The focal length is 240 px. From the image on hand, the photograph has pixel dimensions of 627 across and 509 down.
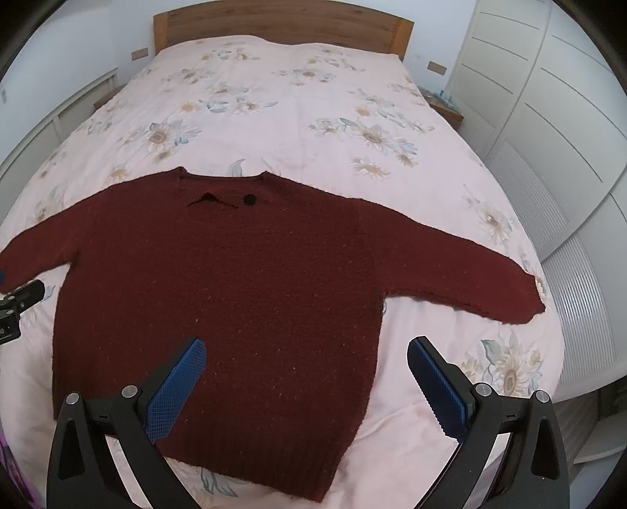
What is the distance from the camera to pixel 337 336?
0.926 ft

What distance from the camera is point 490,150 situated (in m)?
1.127

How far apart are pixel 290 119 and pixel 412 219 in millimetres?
414

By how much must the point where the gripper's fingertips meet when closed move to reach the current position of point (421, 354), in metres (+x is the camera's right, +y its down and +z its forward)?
(0.047, 0.001, -0.037)

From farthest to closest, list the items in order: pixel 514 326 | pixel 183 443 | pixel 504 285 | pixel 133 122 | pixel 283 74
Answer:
pixel 283 74 → pixel 133 122 → pixel 504 285 → pixel 514 326 → pixel 183 443

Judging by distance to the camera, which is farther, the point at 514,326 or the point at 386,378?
the point at 514,326

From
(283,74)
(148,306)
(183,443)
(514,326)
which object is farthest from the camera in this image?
(283,74)

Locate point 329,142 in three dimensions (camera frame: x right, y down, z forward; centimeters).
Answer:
(4.6, -29.0, 50.7)

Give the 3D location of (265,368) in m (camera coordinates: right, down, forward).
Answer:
(-0.049, 0.113, 0.253)

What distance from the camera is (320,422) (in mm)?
228

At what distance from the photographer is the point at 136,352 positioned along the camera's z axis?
0.766 feet

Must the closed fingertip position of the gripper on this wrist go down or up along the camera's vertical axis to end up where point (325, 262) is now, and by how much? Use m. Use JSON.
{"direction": "up", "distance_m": 0.044}

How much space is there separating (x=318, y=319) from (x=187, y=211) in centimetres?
26.5

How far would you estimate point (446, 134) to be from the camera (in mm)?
706

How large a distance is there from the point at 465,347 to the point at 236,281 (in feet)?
1.128

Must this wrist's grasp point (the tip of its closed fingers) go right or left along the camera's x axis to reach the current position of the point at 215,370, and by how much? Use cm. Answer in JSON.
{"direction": "left", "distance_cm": 10.7}

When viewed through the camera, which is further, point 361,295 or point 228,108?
point 228,108

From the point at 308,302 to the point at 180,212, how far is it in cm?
25.1

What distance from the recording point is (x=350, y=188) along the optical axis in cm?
42.6

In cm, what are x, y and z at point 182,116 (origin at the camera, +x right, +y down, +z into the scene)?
(-37.3, -44.6, 53.8)

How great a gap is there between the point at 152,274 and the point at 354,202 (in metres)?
0.331

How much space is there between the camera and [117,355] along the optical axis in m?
0.225

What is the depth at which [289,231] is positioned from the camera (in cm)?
35.0

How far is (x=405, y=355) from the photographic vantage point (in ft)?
0.930

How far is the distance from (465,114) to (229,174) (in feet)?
6.079

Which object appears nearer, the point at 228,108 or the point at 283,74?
the point at 228,108

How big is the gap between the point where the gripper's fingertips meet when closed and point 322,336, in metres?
0.158
